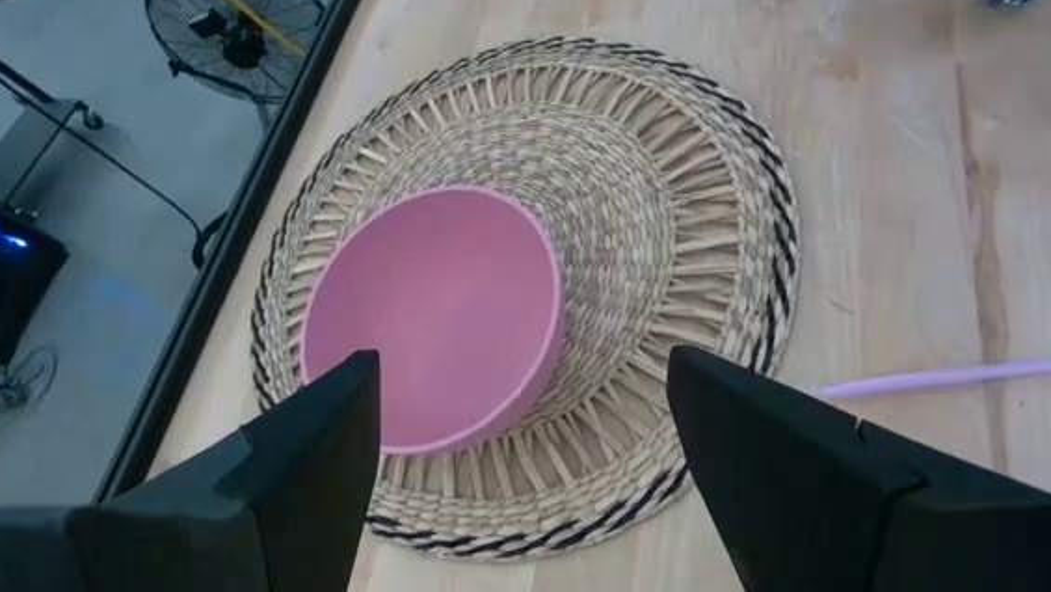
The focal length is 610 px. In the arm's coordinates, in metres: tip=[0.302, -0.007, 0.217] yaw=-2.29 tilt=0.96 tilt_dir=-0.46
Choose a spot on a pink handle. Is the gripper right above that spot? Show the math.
Pink handle: at (992, 371)
Where the gripper would land: (652, 538)
Gap right in the image: about 0.159 m
Gap up in the image: about 0.060 m
Image right, in the arm's axes = (cos(yaw), sin(yaw)) = (cos(-2.29), sin(-2.29)) = (-0.659, -0.752)
Image up, in the arm's axes = (-sin(yaw), cos(yaw)) = (0.752, -0.659)
Move = gap right * image right + gap up * image up = 0.159 * (-0.659, -0.752) + 0.060 * (0.752, -0.659) = (-0.060, -0.159) m
Goal = tip + move = (0.302, -0.007) + (-0.060, -0.159) = (0.242, -0.166) m
Distance to move = sqrt((-0.060)^2 + (-0.159)^2) = 0.170 m
Lined up (within 0.02 m)? 0.170 >= 0.02, so no
